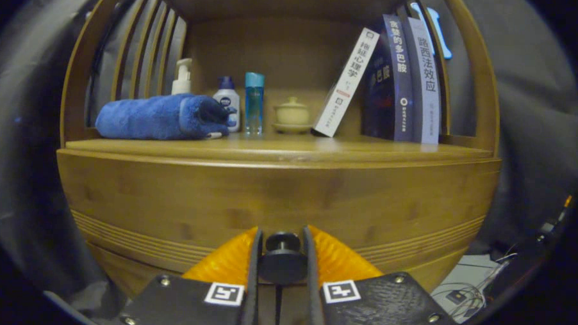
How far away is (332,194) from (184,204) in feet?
0.36

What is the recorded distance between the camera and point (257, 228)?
0.473 feet

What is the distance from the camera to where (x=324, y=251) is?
0.11 meters

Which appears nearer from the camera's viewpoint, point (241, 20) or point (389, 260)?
point (389, 260)

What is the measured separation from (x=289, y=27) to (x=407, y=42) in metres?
0.33

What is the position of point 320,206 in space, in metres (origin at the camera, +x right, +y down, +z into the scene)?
(0.023, 0.037, 0.151)

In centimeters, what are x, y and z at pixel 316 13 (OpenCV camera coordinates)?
(7.6, -44.8, 41.2)

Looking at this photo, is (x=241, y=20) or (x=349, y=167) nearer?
(x=349, y=167)

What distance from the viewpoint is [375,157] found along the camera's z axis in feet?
0.53

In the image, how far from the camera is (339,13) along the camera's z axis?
40.2 cm

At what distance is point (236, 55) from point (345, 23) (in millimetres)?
331

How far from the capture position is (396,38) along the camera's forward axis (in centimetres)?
26.8

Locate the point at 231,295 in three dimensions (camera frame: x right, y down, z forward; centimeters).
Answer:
(-2.2, 6.1, 6.4)

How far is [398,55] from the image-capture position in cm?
27.6

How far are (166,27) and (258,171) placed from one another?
1.568ft

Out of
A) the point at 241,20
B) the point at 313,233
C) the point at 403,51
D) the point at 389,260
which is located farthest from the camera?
the point at 241,20

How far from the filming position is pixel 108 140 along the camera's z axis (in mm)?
188

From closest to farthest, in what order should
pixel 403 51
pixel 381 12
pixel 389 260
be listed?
pixel 389 260, pixel 403 51, pixel 381 12

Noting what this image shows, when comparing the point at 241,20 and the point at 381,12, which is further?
the point at 241,20

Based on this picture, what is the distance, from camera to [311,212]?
15.1cm

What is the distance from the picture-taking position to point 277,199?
0.15m

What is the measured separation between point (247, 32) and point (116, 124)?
1.456ft

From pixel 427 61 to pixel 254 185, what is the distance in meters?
0.34
